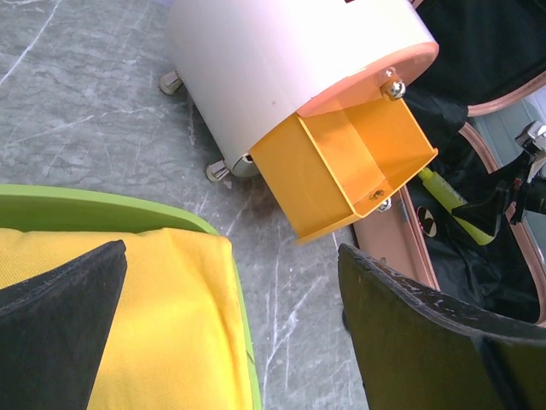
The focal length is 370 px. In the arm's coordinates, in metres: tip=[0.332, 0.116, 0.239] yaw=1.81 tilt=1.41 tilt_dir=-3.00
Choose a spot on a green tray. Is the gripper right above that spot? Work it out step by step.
Green tray: pixel (26, 208)
Where the gripper would land: (94, 330)
Error right in the image ≈ -0.077 m
Error up in the image ≈ 0.064 m
Image right, in the arm's axes = (cos(yaw), sin(yaw)) = (cos(1.81), sin(1.81)) = (-0.237, 0.972)
Image up, in the arm's axes = (-sin(yaw), cos(yaw)) = (-0.972, -0.237)
Move = error right · image right + error up · image up = -0.077 · (-0.237, 0.972) + 0.064 · (-0.972, -0.237) = (-0.044, -0.090) m
Goal = tip + move = (0.332, 0.116) + (-0.044, -0.090) = (0.288, 0.026) m
Distance to move = √((-0.044)² + (-0.090)²) = 0.100 m
Lined up (within 0.02 m)? 0.100 ≥ 0.02, so no
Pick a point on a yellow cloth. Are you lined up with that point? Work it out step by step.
Yellow cloth: pixel (174, 365)
Where the gripper would land: (94, 330)
Error right in the image ≈ 0.044 m
Error up in the image ≈ -0.030 m
Image right, in the arm's axes = (cos(yaw), sin(yaw)) = (cos(1.81), sin(1.81)) = (-0.237, 0.972)
Image up, in the arm's axes = (-sin(yaw), cos(yaw)) = (-0.972, -0.237)
Move = error right · image right + error up · image up = 0.044 · (-0.237, 0.972) + (-0.030) · (-0.972, -0.237) = (0.019, 0.050) m
Goal = tip + move = (0.332, 0.116) + (0.019, 0.050) = (0.351, 0.166) m
Distance to move = √(0.019² + 0.050²) = 0.053 m
Lined up (within 0.02 m)? 0.053 ≥ 0.02, so no
